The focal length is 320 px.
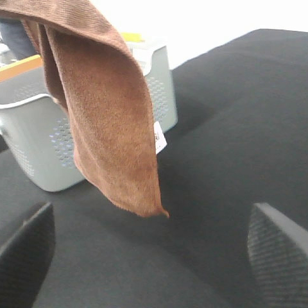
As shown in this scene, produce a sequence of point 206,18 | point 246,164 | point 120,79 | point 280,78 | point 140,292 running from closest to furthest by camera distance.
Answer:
point 120,79 < point 140,292 < point 246,164 < point 280,78 < point 206,18

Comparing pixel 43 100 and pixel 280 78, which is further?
pixel 280 78

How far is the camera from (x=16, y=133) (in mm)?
408

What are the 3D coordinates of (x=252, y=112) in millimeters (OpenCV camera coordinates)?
(173, -74, 566)

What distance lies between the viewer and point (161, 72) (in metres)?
0.500

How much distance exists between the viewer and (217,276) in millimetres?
355

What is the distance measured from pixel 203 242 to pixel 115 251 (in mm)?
108

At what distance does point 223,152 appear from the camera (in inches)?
19.78

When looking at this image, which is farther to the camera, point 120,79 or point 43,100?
point 43,100

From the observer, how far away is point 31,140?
42.0 centimetres

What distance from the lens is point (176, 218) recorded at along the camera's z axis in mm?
424

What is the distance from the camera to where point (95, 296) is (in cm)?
36.6

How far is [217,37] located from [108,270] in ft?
2.507

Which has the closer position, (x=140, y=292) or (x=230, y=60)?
(x=140, y=292)

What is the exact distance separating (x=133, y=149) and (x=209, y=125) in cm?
33.1

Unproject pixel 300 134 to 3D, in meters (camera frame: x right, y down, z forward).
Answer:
(0.225, -0.029, 0.499)

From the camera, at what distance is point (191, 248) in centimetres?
38.7

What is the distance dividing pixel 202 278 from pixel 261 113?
0.317 metres

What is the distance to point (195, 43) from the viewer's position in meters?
0.923

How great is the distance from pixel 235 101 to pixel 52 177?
0.353m

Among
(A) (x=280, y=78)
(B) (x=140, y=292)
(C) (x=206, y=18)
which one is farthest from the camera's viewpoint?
(C) (x=206, y=18)

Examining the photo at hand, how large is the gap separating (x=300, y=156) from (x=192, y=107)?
8.78 inches

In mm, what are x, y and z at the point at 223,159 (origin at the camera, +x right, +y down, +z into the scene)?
(106, 8, 491)
